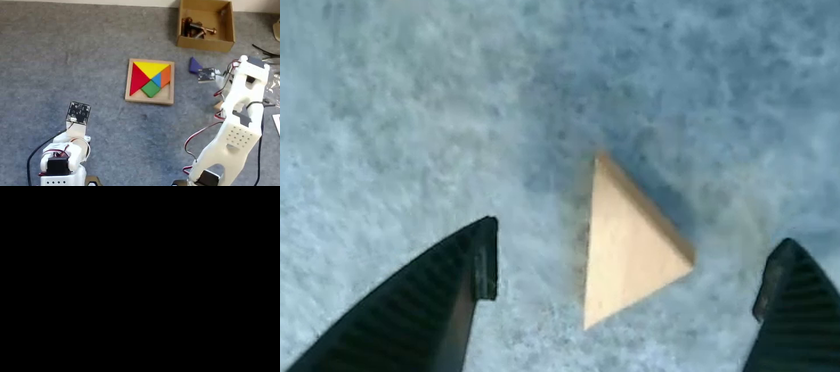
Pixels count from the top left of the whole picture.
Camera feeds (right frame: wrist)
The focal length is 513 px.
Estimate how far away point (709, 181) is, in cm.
12.2
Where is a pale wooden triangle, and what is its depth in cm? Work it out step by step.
Pixel: (625, 263)
Endpoints: (589, 240), (692, 246)
Size in pixels = √((692 - 589)² + (246 - 240)²) = 103 px
True size ≈ 2.6 cm
Depth = focal length · true size / size in pixels = 513 · 2.6 / 103 = 12.9 cm
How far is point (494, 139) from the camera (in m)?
0.131
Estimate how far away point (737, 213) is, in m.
0.124
